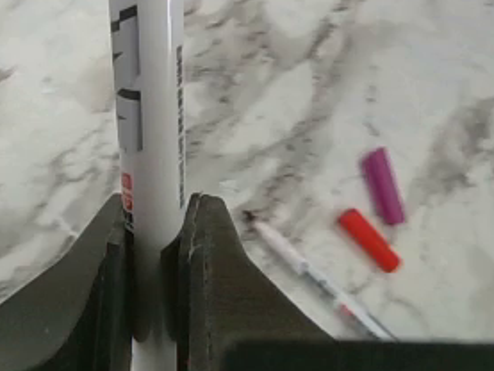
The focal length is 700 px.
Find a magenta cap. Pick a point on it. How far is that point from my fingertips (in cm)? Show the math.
Where the fingertips would meet: at (163, 212), depth ~ 14.9 cm
Magenta cap: at (375, 164), depth ~ 37.4 cm
Ahead = object depth - fingertip depth = 37.4 - 14.9 = 22.5 cm
Right of the fingertips ~ 10.2 cm
Down from the fingertips ~ 0.3 cm
Straight-line distance = sqrt(ahead**2 + right**2 + down**2) = sqrt(22.5**2 + 10.2**2 + 0.3**2) = 24.7 cm
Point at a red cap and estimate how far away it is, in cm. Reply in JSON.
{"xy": [352, 222], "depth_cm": 35.8}
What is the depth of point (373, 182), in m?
0.376
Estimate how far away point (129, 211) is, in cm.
11.5
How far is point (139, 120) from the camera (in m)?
0.102
